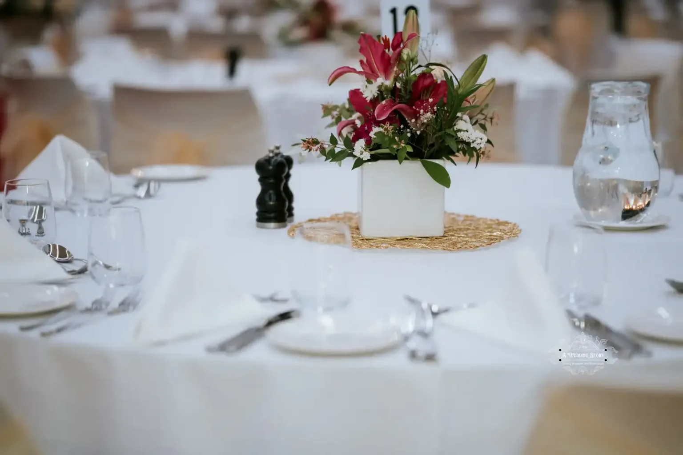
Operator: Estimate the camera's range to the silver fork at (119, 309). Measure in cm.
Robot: I'd estimate 142.7 cm.
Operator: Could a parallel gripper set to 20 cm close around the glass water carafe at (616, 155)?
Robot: Yes
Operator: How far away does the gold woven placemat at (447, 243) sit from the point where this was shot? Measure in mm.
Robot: Roughly 1777 mm from the viewpoint.
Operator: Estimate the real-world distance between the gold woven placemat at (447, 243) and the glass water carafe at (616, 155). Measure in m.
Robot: Around 0.295 m, point to point.
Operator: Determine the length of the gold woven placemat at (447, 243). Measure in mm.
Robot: I'd say 353 mm.
